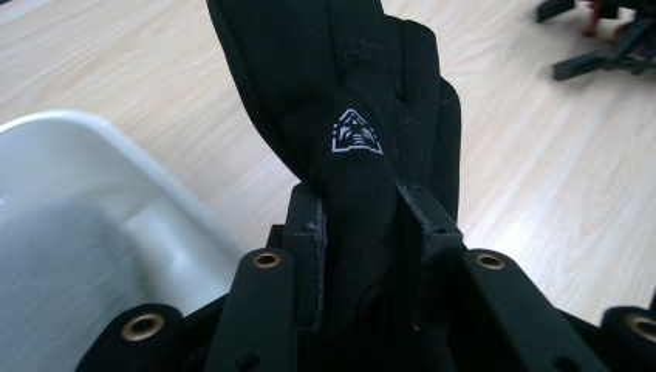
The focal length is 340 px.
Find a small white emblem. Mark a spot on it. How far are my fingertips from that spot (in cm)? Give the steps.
Where the fingertips would meet: pixel (356, 208), depth ≈ 11.4 cm
Small white emblem: pixel (356, 134), depth ≈ 9.7 cm
Ahead = object depth - fingertip depth = 9.7 - 11.4 = -1.7 cm
Right of the fingertips ≈ -0.1 cm
Down from the fingertips ≈ -2.2 cm
Total distance = √(ahead² + right² + down²) = √((-1.7)² + (-0.1)² + (-2.2)²) = 2.8 cm
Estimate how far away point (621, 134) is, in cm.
35.1
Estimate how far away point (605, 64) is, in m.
0.338
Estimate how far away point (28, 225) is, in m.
0.213
